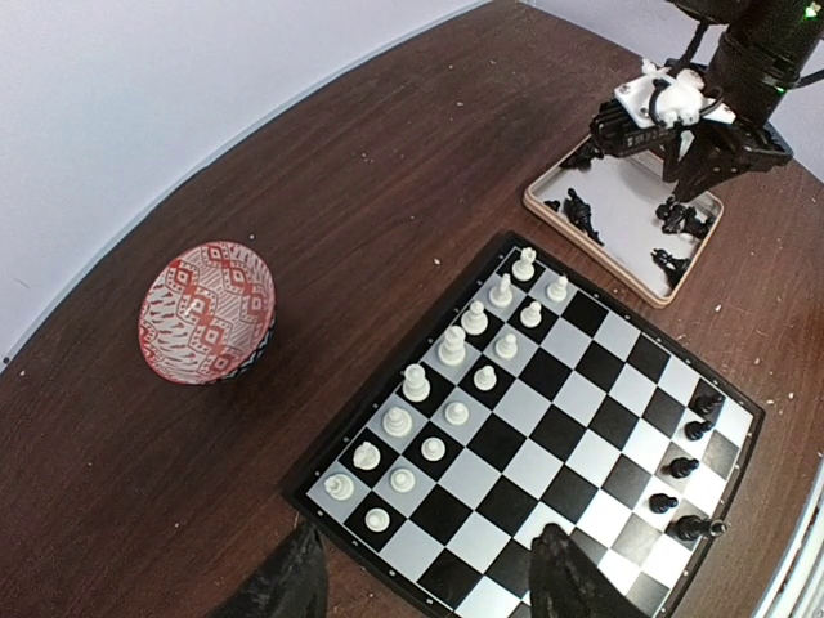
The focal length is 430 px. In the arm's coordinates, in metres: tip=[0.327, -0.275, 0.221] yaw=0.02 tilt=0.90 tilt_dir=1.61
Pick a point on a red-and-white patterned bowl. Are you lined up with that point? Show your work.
Red-and-white patterned bowl: at (205, 313)
Spot straight below the gripper: (433, 533)
Error right in the picture ≈ -0.195 m
Error up in the picture ≈ 0.165 m
Picture right, in the arm's axes = (cos(yaw), sin(yaw)) = (cos(0.02), sin(0.02)) = (1.000, 0.020)
Picture up, in the arm's axes = (-sin(yaw), cos(yaw)) = (-0.020, 1.000)
Move = error right × picture right + error up × picture up = -0.195 × (1.000, 0.020) + 0.165 × (-0.020, 1.000) = (-0.198, 0.161) m
New position = tip + move = (0.327, -0.275) + (-0.198, 0.161) = (0.129, -0.114) m
Distance to move = √((-0.198)² + 0.161²) = 0.255 m
Lined up (within 0.02 m)? 0.255 ≥ 0.02, so no
